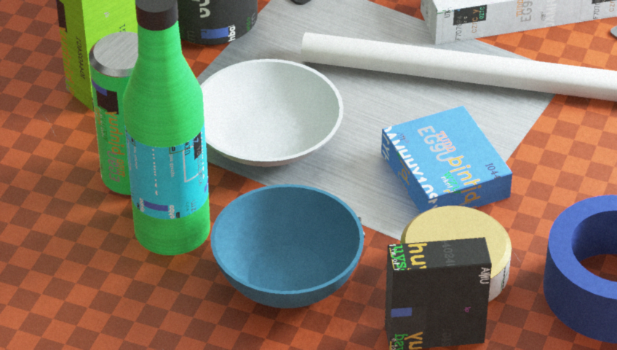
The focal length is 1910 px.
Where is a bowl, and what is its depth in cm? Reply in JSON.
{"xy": [287, 244], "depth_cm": 149.5}
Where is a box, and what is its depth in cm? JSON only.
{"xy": [446, 161], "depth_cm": 152.9}
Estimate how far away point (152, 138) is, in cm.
140.9
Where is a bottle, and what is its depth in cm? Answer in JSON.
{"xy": [165, 137], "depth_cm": 140.7}
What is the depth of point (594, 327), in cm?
142.2
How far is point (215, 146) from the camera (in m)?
1.539
